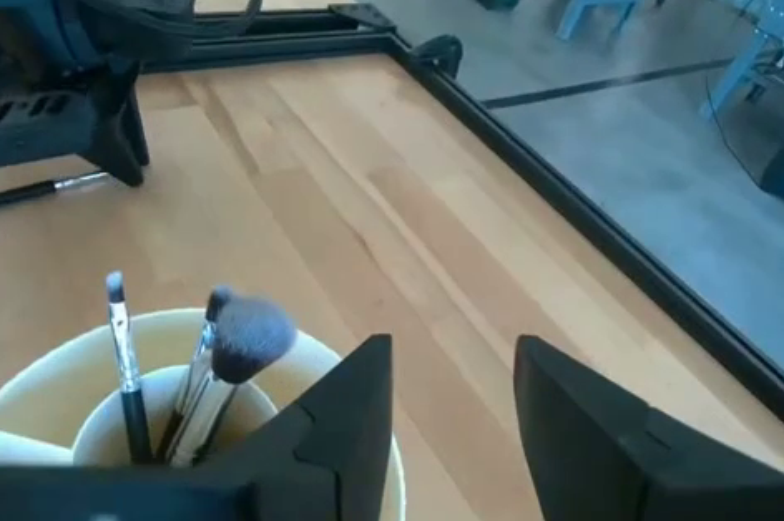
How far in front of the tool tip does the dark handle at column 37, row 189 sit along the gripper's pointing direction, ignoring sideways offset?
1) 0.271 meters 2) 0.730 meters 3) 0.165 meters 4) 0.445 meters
1
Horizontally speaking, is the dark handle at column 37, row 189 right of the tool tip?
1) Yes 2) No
2
